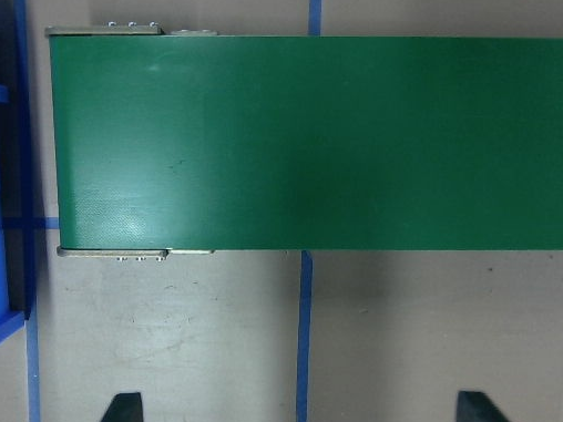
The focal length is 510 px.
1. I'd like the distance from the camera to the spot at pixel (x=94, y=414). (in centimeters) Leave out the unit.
45.4
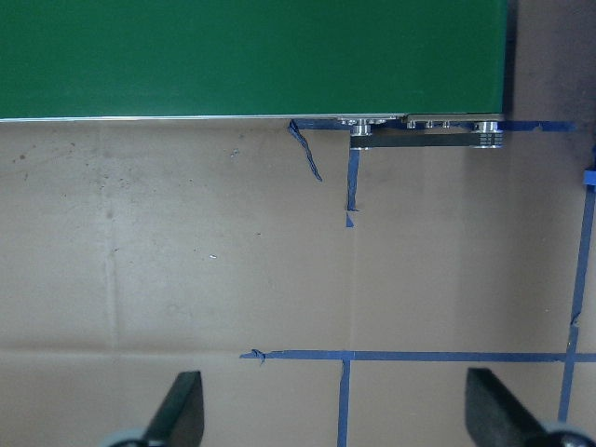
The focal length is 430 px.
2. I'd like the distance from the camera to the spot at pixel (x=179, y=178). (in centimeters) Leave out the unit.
43.3
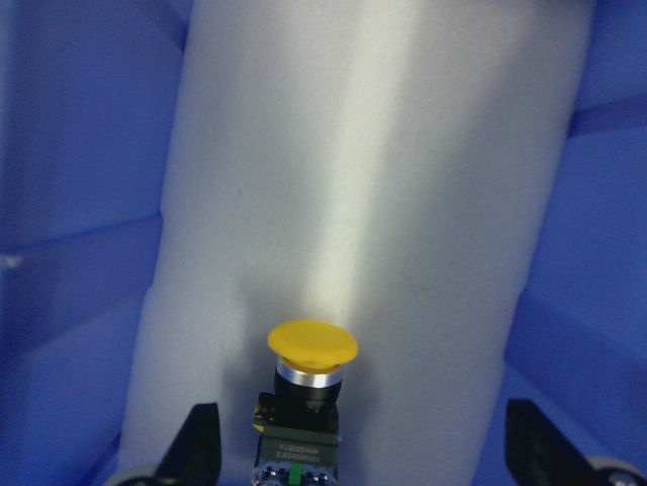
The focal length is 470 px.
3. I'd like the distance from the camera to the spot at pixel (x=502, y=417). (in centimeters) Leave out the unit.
21.9
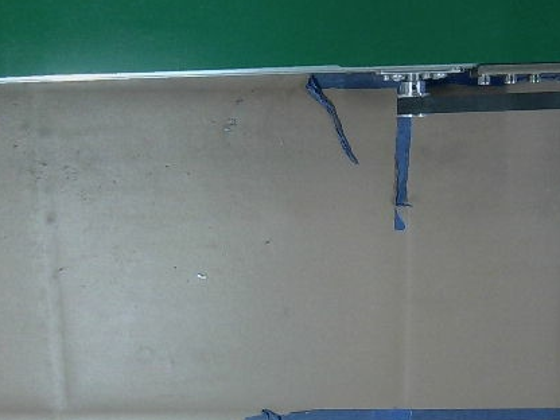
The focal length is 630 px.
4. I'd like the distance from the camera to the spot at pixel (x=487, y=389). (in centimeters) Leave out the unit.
44.2
